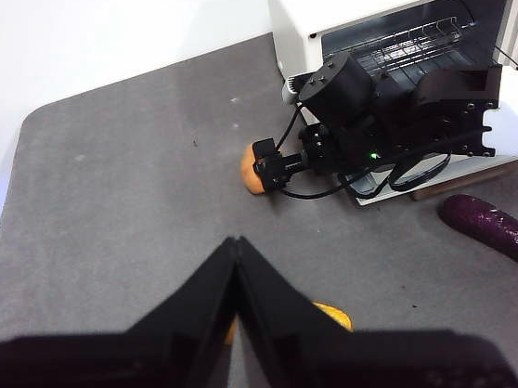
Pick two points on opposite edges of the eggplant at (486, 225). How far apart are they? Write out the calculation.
Actual span ≈ 4.2 cm
Edge pixels: (478, 240), (496, 208)
Span in pixels = √((496 − 478)² + (240 − 208)²) = 37 px
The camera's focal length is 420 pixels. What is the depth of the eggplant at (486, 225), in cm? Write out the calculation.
Distance = focal length × actual span ÷ span in pixels = 420 × 4.2 ÷ 37 = 47.7 cm
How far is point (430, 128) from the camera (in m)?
0.39
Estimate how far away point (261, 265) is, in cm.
10.8
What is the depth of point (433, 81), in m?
0.38
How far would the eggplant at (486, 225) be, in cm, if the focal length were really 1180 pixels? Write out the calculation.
Distance = focal length × actual span ÷ span in pixels = 1180 × 4.2 ÷ 37 = 133.9 cm
